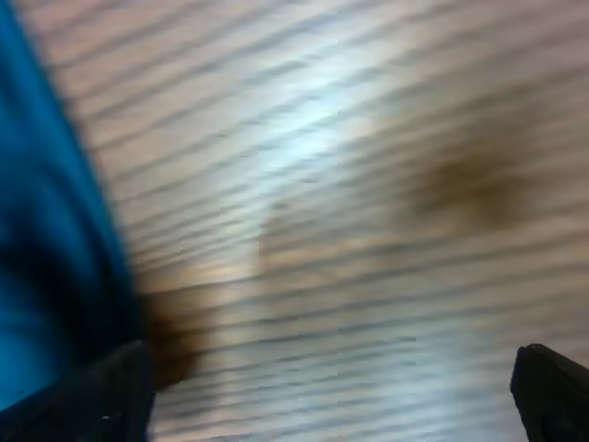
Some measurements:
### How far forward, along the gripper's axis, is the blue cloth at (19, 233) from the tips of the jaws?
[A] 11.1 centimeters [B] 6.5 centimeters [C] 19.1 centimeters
B

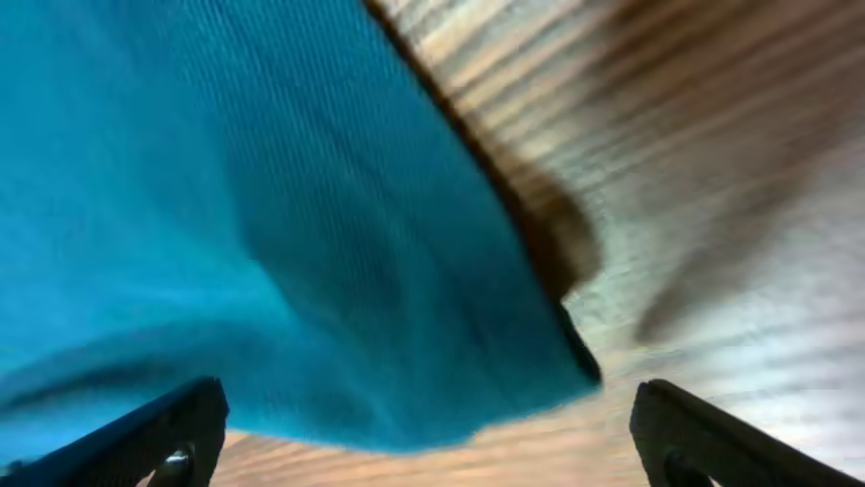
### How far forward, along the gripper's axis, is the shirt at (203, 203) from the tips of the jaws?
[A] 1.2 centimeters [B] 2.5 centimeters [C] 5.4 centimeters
B

